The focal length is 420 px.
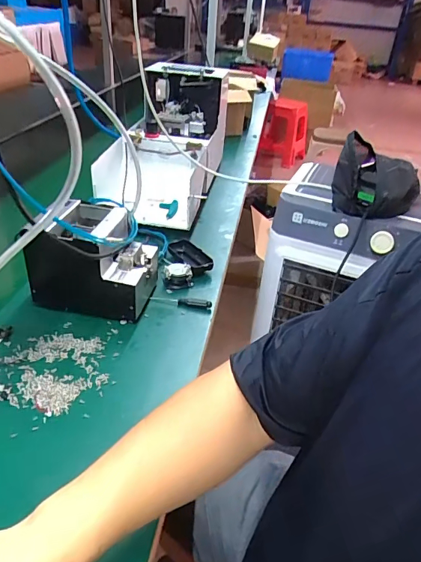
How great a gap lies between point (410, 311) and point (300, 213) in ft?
1.716

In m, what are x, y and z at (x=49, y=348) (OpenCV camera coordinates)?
(-0.241, 0.101, 0.626)

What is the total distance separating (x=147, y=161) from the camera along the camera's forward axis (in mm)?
1005

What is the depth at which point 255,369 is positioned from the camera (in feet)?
1.295

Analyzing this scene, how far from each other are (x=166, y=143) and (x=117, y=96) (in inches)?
47.58

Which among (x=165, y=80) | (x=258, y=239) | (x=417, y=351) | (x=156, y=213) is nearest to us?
(x=417, y=351)

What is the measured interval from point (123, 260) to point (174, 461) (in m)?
0.374

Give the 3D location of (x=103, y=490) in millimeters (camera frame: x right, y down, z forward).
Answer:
(-89, 175, 351)

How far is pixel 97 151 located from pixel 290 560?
0.947 metres

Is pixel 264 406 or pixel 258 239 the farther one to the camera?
pixel 258 239

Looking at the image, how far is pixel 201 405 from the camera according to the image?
40.1 cm

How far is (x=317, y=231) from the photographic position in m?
0.783

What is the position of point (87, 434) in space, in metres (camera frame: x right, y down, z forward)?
(-0.154, 0.191, 0.523)

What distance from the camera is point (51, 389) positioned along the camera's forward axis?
0.565 metres

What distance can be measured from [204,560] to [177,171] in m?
0.787

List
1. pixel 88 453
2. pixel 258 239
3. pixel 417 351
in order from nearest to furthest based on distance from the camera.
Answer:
pixel 417 351 → pixel 88 453 → pixel 258 239

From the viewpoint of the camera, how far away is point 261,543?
444 mm

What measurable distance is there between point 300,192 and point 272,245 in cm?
11.9

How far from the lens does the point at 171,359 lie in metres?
0.638

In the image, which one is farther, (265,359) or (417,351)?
(265,359)

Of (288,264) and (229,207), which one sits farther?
(229,207)

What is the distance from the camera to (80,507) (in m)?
0.339

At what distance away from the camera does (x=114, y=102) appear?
2038 millimetres
